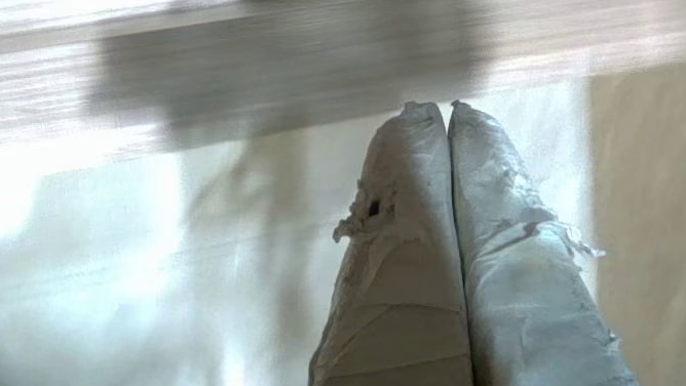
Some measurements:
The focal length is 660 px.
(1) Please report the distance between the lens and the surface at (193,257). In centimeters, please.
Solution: Around 60.5 centimeters.
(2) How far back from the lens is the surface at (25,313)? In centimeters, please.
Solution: Around 59.5 centimeters.
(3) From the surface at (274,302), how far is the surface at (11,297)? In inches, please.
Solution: Around 8.8 inches.
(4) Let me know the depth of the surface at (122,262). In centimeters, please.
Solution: Around 59.6 centimeters.
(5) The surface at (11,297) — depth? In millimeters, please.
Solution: Around 589 millimeters.
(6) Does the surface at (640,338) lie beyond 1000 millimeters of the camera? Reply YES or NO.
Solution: NO.
